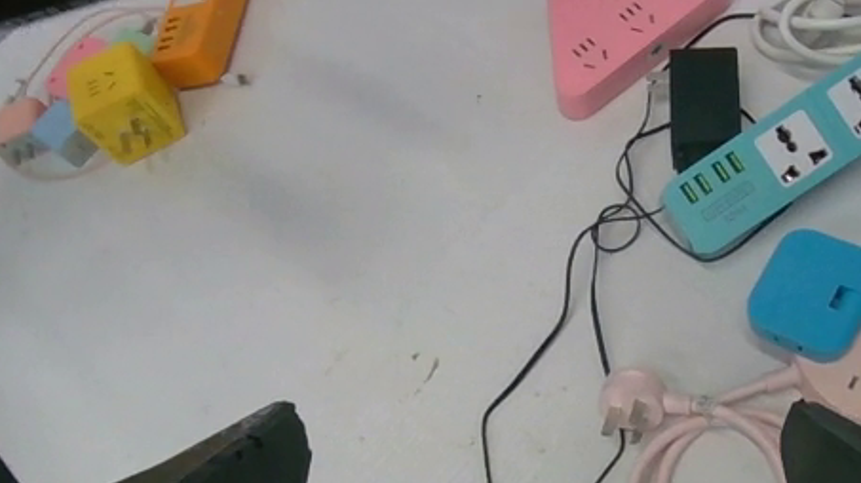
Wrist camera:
Q: Does the TCP fall short of the teal power strip seen at column 852, row 111 after 75 centimetres along its heading? True or false?
A: false
Q: Relative to my fingertips, how far to the side is the teal power strip seen at column 852, row 111?
A: right: 16.9 centimetres
